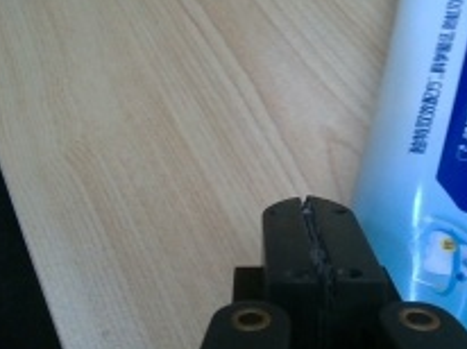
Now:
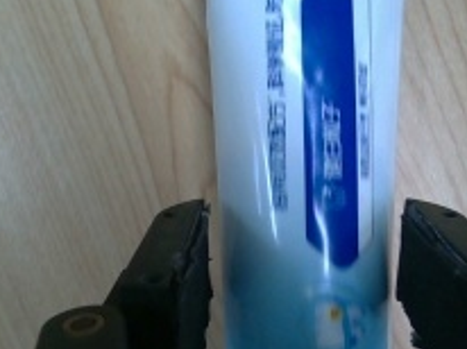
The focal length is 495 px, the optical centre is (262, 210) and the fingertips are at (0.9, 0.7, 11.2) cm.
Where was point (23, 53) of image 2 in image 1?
[209, 146]
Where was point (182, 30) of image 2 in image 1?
[334, 107]
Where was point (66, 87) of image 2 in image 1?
[244, 164]
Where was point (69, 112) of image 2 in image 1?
[247, 181]
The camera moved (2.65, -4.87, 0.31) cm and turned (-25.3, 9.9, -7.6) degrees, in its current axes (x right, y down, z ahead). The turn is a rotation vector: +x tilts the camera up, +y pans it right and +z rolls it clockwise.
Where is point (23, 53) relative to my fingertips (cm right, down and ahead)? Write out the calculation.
Same point in image 1: (209, 146)
Lens distortion: small
With the camera's turn undone = (209, 146) rotated by (25.3, -9.9, 7.6) degrees = (128, -130)
Shift in y = -130 - 53 = -183 px
Pixels from centre = -130 - 210 = -340 px
Depth = (focal length * move down - pixels from centre * move ahead) / shift = (495 * (-4.87) - (-340) * 0.31) / (-183) = (-2410.65 - (-105.4)) / (-183) = -2305.25 / (-183) = 12.6 cm
Right of the camera = (x - centre x) * depth / focal length = (23 - 262) * 12.6 / 495 = -6.1 cm
Down from the camera = (y - centre y) * depth / focal length = (53 - 210) * 12.6 / 495 = -4.0 cm
From the fingertips = (right, down, depth) - fingertips = (-6.1, -4.0, 12.6) - (0.9, 0.7, 11.2) = (-7.0, -4.7, 1.4) cm
If I closed now, would that point be between the fingertips? no
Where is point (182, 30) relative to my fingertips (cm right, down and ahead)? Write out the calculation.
Same point in image 1: (334, 107)
Lens distortion: small
With the camera's turn undone = (334, 107) rotated by (25.3, -9.9, 7.6) degrees = (285, -152)
Shift in y = -152 - 30 = -182 px
Pixels from centre = -152 - 210 = -362 px
Depth = (focal length * move down - pixels from centre * move ahead) / shift = (495 * (-4.87) - (-362) * 0.31) / (-182) = (-2410.65 - (-112.22)) / (-182) = -2298.43 / (-182) = 12.6 cm
Right of the camera = (x - centre x) * depth / focal length = (182 - 262) * 12.6 / 495 = -2.0 cm
Down from the camera = (y - centre y) * depth / focal length = (30 - 210) * 12.6 / 495 = -4.6 cm
From the fingertips = (right, down, depth) - fingertips = (-2.0, -4.6, 12.6) - (0.9, 0.7, 11.2) = (-2.9, -5.3, 1.4) cm
If I closed now, would that point be between the fingertips? no
